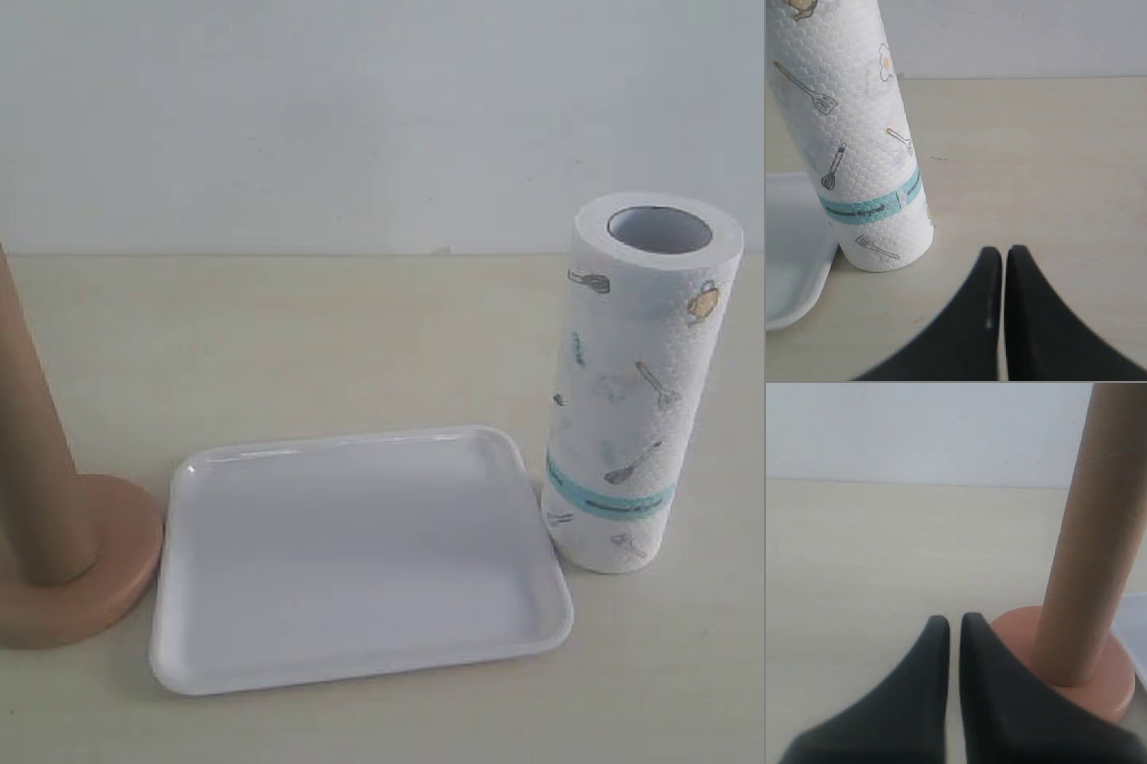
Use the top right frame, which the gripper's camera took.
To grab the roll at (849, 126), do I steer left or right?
left
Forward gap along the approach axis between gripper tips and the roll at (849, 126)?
15.6 cm
